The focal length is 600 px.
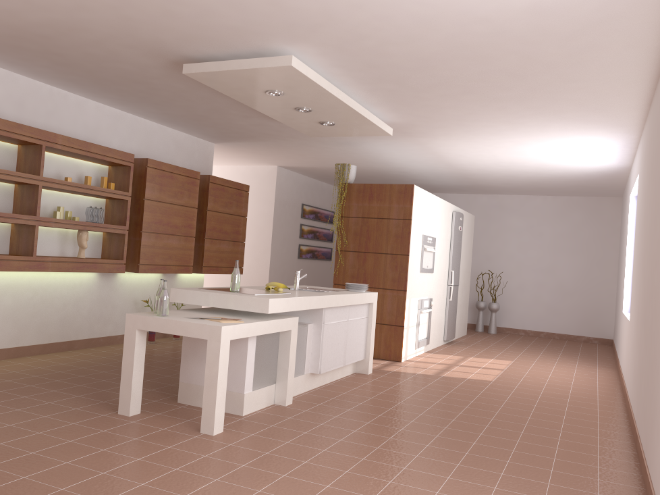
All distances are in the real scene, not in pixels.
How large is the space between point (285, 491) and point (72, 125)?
442cm

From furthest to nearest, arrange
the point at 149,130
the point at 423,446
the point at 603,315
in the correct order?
the point at 603,315
the point at 149,130
the point at 423,446

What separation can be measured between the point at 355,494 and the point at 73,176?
431 cm

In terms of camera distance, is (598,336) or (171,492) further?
(598,336)

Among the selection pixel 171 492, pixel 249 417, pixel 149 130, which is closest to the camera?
pixel 171 492

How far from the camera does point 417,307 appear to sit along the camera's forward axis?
7170mm

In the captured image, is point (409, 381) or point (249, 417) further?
point (409, 381)

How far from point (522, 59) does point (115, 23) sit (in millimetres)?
2659

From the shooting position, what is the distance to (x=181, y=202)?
6.77 metres

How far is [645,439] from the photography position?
3.48 meters

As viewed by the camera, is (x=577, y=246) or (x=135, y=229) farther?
(x=577, y=246)

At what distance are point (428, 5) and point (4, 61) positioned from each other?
11.7 ft

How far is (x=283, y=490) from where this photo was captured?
110 inches

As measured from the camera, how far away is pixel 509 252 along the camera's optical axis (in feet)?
35.6

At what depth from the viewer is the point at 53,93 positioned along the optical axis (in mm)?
5546

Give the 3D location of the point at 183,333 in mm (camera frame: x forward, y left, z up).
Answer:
(3655, 893, -524)

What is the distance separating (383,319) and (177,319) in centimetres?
347

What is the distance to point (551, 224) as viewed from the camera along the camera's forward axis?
10566mm

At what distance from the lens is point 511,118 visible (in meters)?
5.48

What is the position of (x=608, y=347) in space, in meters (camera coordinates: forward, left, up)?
(9.73, -4.51, -1.62)

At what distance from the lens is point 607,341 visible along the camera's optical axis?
10.1 meters

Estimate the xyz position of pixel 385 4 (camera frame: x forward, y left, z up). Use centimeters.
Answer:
(326, -30, 133)

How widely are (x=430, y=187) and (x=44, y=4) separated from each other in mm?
7887
